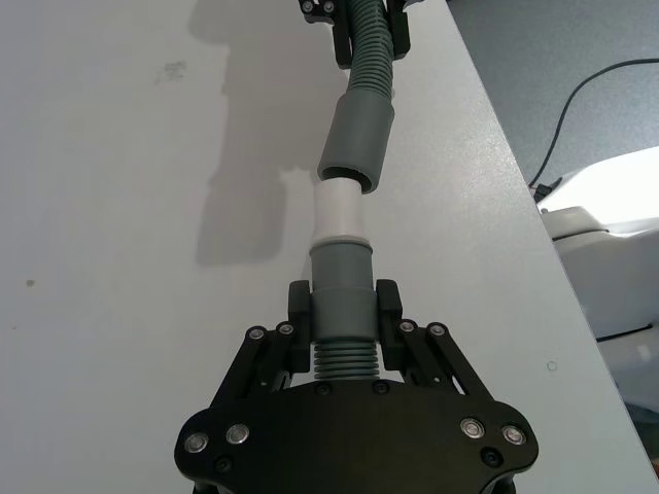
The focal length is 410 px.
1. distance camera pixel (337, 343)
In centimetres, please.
Approximately 14.3 cm
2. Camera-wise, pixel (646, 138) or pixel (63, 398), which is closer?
Pixel (63, 398)
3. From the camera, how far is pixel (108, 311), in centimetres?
Approximately 20.3 cm
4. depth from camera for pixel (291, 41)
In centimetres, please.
Approximately 25.1 cm
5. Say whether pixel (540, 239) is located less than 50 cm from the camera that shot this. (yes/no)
Yes
